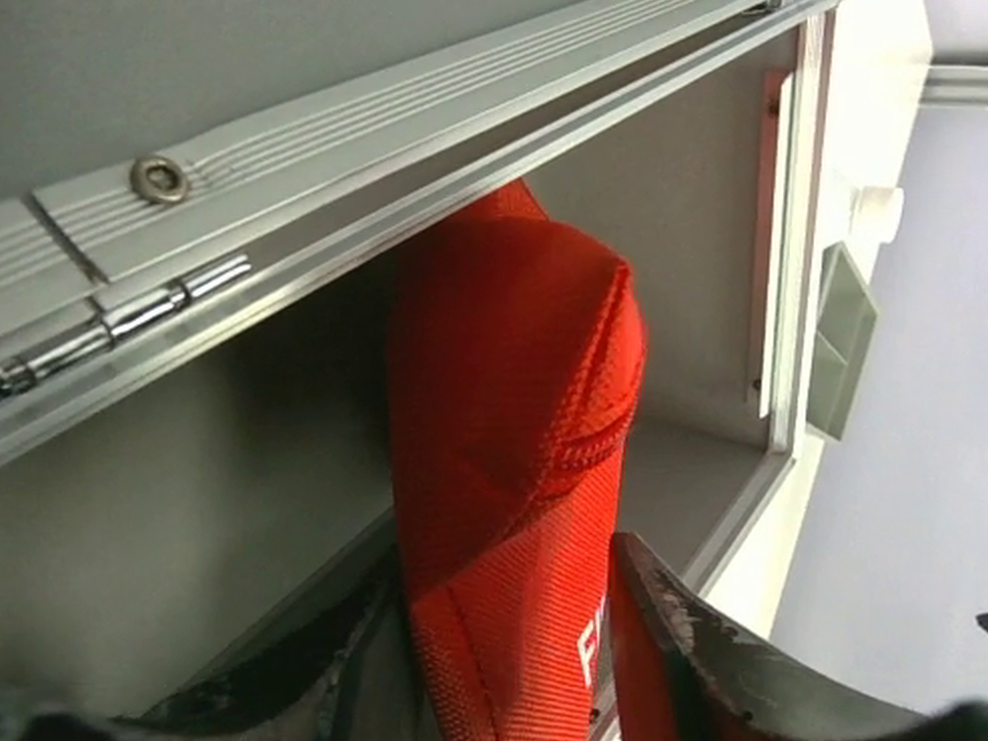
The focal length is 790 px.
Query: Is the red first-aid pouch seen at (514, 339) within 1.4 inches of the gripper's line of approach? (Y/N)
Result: N
